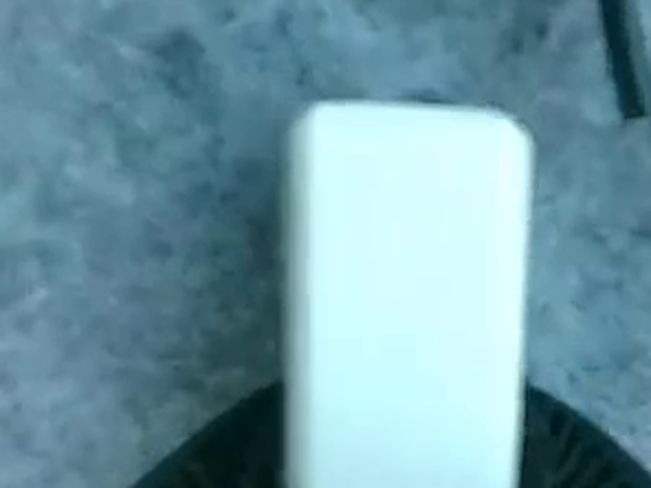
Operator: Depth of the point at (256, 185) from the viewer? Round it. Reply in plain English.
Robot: The point at (256, 185) sits 11 cm from the camera.
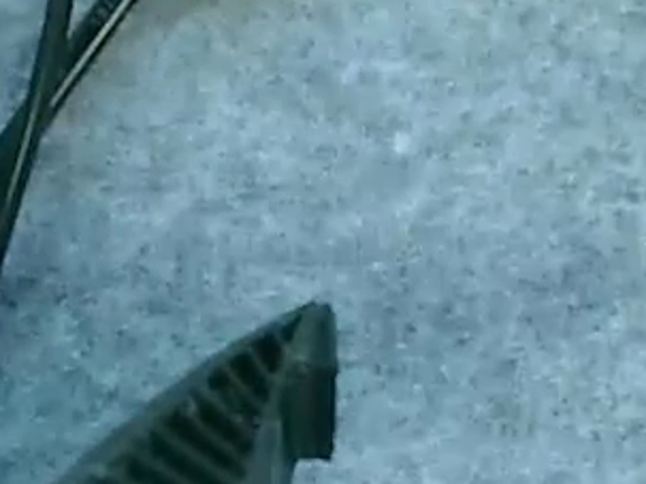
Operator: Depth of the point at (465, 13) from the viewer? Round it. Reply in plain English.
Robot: The point at (465, 13) sits 16 cm from the camera.
